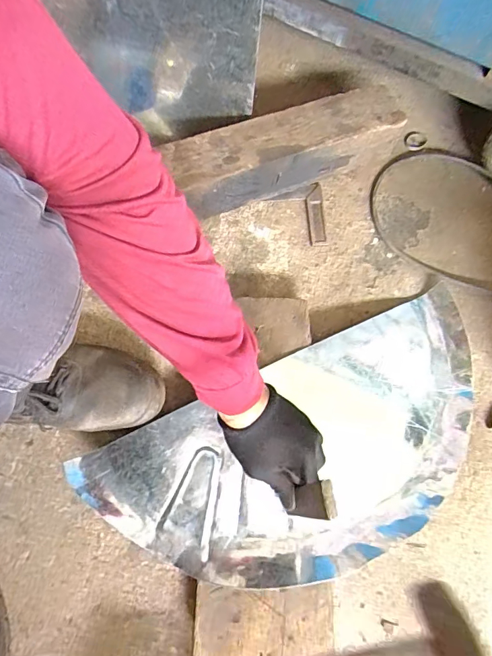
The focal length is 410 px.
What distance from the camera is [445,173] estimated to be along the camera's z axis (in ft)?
2.236

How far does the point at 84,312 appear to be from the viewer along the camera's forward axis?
2.075ft

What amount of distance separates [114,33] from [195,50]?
12.9 centimetres

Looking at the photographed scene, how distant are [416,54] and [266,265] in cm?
37.1

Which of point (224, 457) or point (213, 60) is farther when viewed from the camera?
point (213, 60)

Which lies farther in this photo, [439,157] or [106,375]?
[439,157]

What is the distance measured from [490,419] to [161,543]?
46.6 cm

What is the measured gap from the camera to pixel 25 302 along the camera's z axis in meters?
0.175

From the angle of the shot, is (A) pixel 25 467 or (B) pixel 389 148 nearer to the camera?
(A) pixel 25 467

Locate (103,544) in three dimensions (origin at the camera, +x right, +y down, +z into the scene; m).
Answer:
(-0.187, 0.284, 0.541)

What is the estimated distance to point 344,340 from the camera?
1.887 ft

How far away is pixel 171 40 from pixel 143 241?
1.562 feet

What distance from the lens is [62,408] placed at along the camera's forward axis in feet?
1.704

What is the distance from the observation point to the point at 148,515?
51.0cm

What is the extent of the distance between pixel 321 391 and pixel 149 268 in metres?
0.335

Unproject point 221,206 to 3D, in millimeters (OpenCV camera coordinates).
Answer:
(-37, -186, 630)

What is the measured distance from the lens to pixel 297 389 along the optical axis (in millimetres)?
553

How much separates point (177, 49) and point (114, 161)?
0.468 meters

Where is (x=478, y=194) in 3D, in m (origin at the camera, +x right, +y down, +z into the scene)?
(0.379, -0.217, 0.673)

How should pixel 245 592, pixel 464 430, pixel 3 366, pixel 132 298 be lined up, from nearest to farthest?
1. pixel 3 366
2. pixel 132 298
3. pixel 245 592
4. pixel 464 430

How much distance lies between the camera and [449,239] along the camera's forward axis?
65.2 centimetres

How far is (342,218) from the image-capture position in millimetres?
665

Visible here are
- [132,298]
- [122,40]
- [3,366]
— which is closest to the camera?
[3,366]
